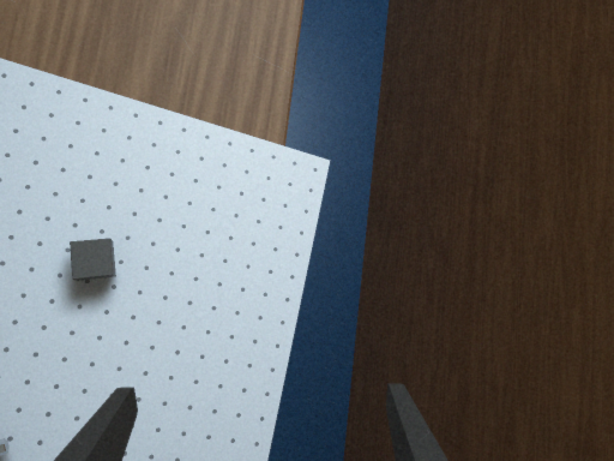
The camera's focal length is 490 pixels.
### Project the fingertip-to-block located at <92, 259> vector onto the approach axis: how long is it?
0.148 meters

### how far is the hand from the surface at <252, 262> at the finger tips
0.197 meters

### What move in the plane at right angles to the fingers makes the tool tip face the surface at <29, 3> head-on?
left by 0.152 meters, then up by 0.101 meters

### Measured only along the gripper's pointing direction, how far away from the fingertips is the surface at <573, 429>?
0.257 meters

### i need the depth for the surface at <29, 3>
0.297 meters

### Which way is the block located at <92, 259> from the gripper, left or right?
left

